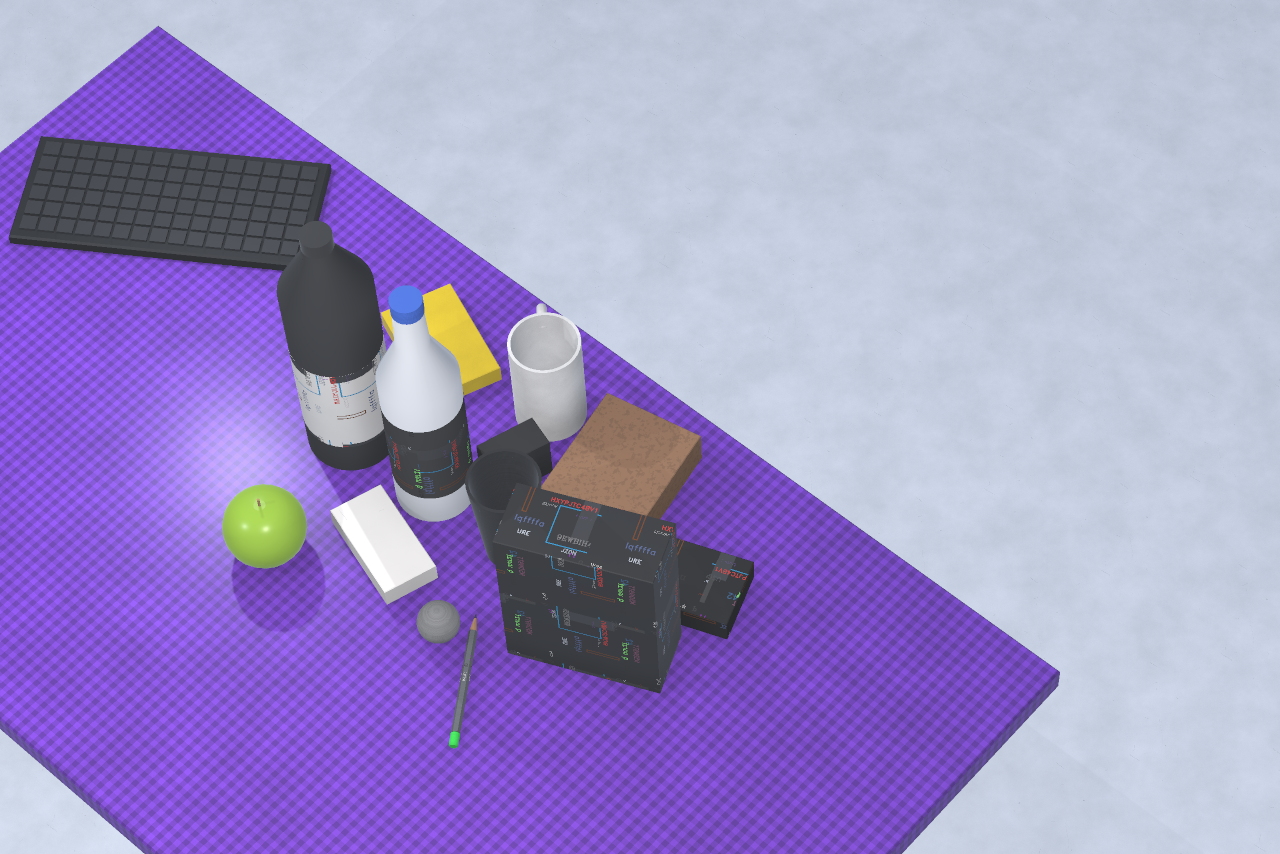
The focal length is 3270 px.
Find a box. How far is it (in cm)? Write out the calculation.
Location: (627, 460)
Edges: (573, 440), (680, 489)
Size in the image = √((680 - 573)² + (489 - 440)²) = 118 px
Physical size ≈ 11.0 cm
Distance from the camera = focal length × physical size / size in the image = 3270 × 11.0 / 118 = 304.8 cm
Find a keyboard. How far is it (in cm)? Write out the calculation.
Location: (168, 203)
Edges: (24, 189), (318, 218)
Size in the image = √((318 - 24)² + (218 - 189)²) = 295 px
Physical size ≈ 30.1 cm
Distance from the camera = focal length × physical size / size in the image = 3270 × 30.1 / 295 = 333.7 cm
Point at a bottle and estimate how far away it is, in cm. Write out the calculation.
Location: (334, 349)
Edges: (289, 354), (383, 336)
Size in the image = √((383 - 289)² + (354 - 336)²) = 96 px
Physical size ≈ 8.6 cm
Distance from the camera = focal length × physical size / size in the image = 3270 × 8.6 / 96 = 292.9 cm
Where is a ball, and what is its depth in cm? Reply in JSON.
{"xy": [438, 621], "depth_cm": 295.5}
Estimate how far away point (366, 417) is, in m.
3.031
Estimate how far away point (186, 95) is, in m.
3.359
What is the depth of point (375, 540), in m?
3.023
